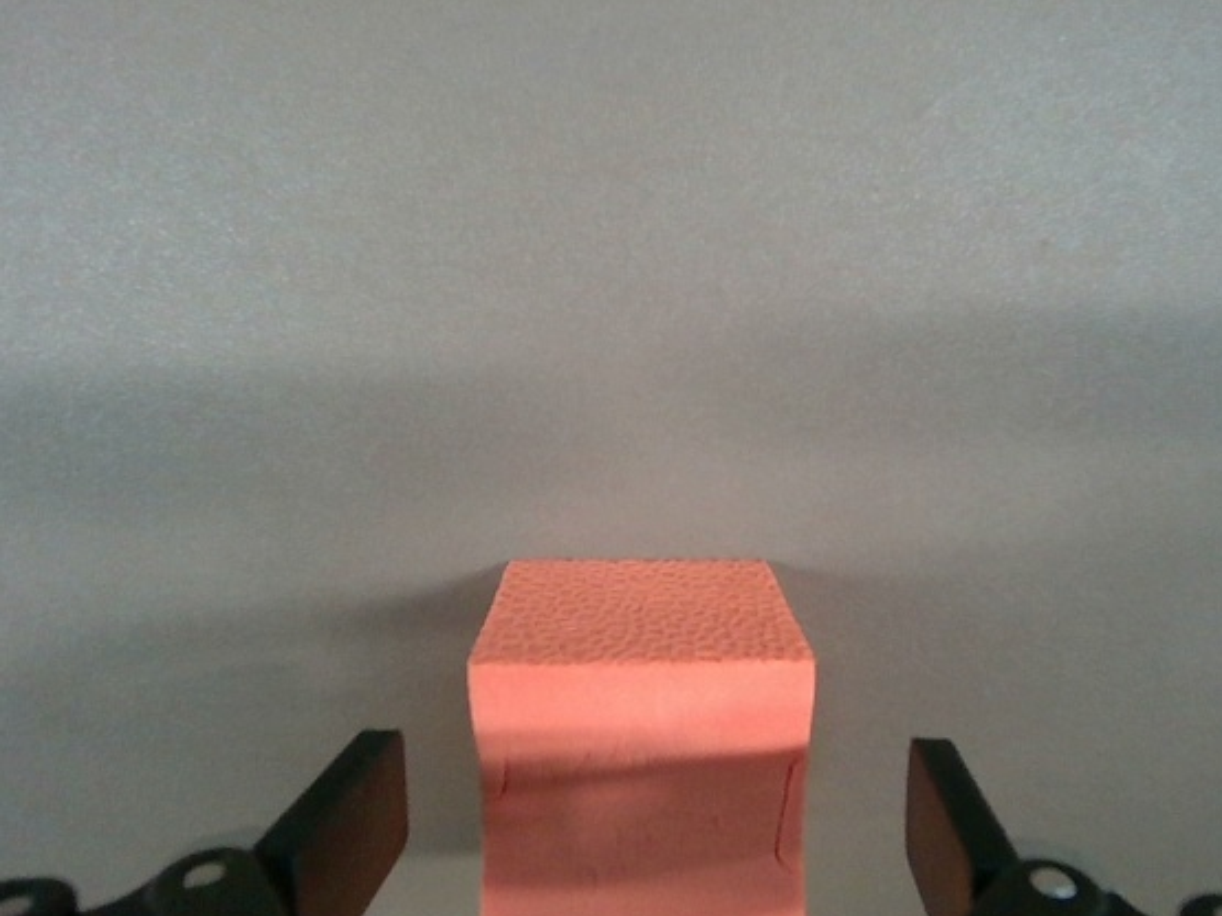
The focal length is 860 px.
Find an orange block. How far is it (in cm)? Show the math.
Location: (644, 685)
Edges: (483, 771), (804, 771)
Apparent size = 804 - 483 = 321 px
True size: about 5.3 cm
Depth = focal length * true size / apparent size = 860 * 5.3 / 321 = 14.2 cm
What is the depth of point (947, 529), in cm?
19.7
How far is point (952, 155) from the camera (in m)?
0.182
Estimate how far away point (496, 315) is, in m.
0.181
